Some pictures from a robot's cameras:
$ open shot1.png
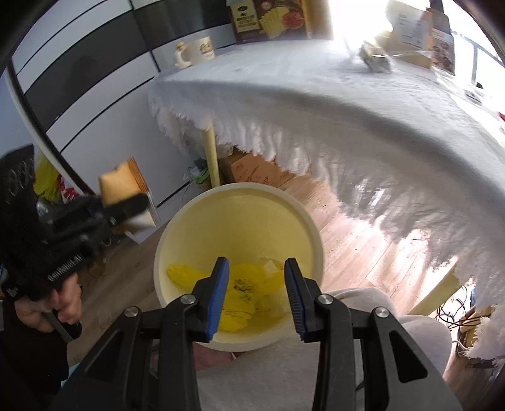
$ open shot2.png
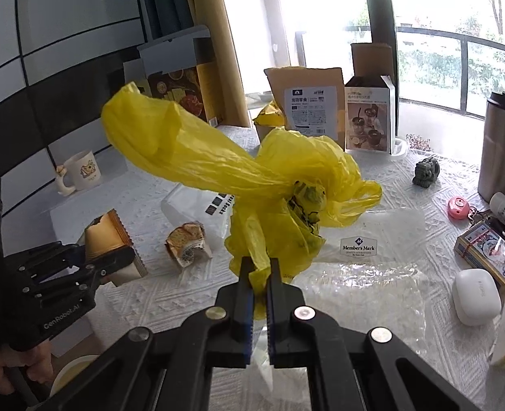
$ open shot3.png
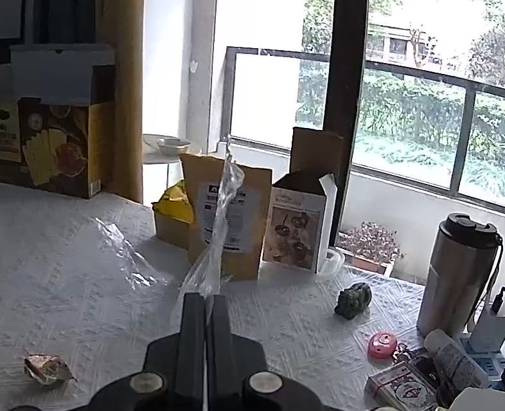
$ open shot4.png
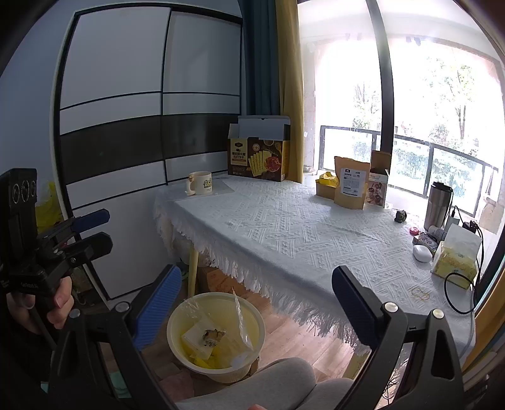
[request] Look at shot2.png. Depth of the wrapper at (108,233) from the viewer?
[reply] About 0.200 m.
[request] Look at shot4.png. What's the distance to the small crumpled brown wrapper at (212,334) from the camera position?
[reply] About 0.394 m.
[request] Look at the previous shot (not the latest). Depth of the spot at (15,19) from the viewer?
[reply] About 0.895 m.
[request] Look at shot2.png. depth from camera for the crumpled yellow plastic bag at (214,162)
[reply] About 0.109 m.
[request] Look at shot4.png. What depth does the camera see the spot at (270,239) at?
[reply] About 0.481 m.
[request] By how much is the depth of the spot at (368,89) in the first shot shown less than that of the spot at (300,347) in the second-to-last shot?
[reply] 0.325 m.
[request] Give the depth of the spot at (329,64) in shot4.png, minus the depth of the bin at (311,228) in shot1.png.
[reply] 0.787 m.
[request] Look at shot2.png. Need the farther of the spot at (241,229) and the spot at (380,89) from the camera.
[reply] The spot at (380,89).
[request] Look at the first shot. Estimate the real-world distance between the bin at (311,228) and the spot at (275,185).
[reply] About 0.798 m.
